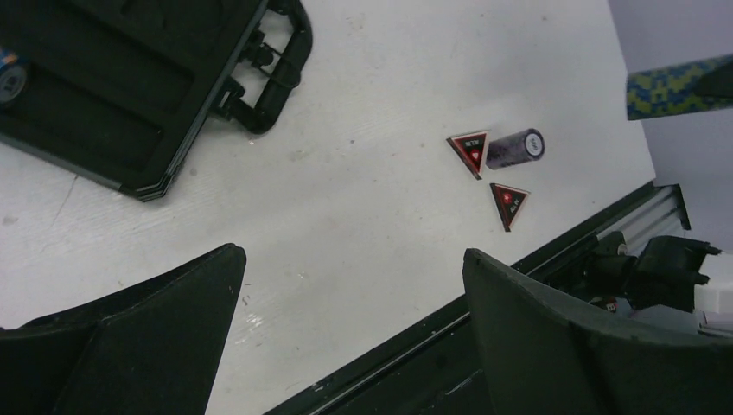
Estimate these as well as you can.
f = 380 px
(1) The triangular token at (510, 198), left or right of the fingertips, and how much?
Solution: My estimate is 7.9 inches right.
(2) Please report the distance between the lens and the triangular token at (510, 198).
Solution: Its depth is about 20.1 inches.
